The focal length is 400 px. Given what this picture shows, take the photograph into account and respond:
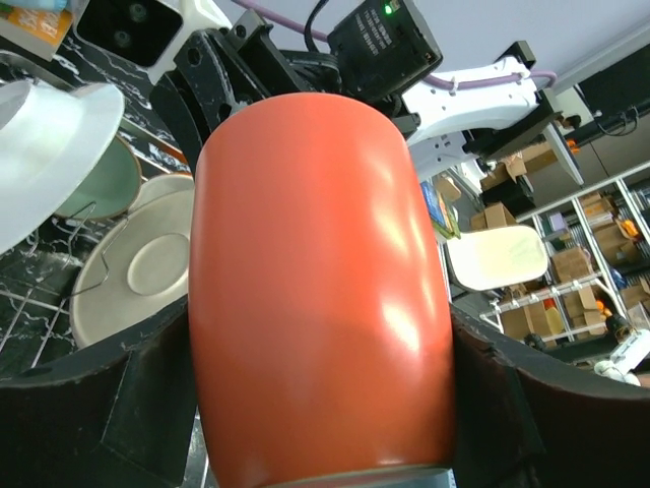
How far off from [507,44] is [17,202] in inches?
32.47

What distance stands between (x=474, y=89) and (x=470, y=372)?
349 mm

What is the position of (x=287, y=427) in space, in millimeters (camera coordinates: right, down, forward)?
(-8, 36, 79)

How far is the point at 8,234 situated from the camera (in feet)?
0.803

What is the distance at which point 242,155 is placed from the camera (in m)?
0.111

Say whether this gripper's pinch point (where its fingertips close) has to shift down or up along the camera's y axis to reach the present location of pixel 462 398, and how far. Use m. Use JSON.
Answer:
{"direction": "down", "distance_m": 0.022}

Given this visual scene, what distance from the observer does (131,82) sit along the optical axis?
1.955ft

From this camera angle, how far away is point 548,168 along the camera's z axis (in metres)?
4.083

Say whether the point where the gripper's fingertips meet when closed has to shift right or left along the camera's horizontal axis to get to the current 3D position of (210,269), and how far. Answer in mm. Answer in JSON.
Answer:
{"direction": "left", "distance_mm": 27}

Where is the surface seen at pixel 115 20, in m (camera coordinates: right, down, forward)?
(-0.107, -0.115, 0.199)

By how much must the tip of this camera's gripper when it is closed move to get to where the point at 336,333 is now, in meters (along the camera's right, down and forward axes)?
(0.004, -0.001, -0.064)

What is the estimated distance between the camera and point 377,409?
8.1cm

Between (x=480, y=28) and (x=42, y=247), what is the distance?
0.783 meters

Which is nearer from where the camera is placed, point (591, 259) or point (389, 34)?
point (389, 34)

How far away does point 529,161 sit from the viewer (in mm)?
4199

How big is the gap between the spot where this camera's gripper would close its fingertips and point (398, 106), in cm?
20.5

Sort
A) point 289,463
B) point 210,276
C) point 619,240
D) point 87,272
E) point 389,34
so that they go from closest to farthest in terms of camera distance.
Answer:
point 289,463
point 210,276
point 389,34
point 87,272
point 619,240

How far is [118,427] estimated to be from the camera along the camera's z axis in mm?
78

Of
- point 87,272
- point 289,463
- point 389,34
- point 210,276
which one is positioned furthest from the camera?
point 87,272

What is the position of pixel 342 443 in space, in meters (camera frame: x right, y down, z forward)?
(0.003, 0.039, 0.078)

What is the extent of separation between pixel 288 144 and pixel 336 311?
0.159 feet

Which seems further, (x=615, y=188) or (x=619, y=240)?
(x=615, y=188)

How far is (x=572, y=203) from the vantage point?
3827 millimetres

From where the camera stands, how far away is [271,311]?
8.8 centimetres

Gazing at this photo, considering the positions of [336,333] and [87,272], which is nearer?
[336,333]

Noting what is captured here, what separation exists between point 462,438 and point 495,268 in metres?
2.270

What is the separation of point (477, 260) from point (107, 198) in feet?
7.006
